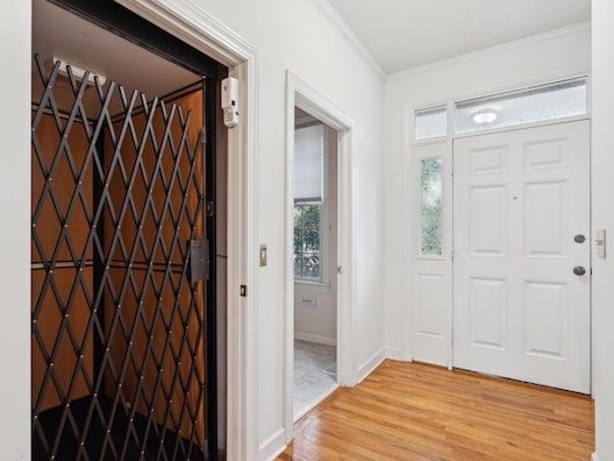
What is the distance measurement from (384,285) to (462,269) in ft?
2.27

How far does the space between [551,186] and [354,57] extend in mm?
1825

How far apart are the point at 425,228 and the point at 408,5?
1774mm

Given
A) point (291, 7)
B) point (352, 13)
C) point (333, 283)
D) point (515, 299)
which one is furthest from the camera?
point (333, 283)

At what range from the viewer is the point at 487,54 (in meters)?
3.05

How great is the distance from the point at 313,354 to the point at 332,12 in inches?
116

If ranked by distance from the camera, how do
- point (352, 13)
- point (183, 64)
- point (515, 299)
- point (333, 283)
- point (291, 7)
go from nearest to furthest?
point (183, 64)
point (291, 7)
point (352, 13)
point (515, 299)
point (333, 283)

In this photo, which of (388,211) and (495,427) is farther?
(388,211)

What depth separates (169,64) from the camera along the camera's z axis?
1.63 m

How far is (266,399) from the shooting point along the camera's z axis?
1.81m

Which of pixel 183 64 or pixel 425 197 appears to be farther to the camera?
pixel 425 197

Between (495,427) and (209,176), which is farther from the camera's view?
(495,427)

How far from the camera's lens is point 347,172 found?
9.17 feet

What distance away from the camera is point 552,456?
1.93 metres

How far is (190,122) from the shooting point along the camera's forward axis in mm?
1676

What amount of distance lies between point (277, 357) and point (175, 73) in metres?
1.55

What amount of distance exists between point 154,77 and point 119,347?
159 centimetres

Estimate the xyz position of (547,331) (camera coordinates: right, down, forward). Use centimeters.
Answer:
(184, 78, 283)

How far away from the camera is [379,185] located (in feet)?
10.9

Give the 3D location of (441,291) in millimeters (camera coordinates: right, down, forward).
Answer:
(1182, 544, 3194)

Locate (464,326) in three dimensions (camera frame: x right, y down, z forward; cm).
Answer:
(135, 83, 311)

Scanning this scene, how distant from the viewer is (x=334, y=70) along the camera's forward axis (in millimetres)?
2519

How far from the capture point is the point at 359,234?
9.52 ft
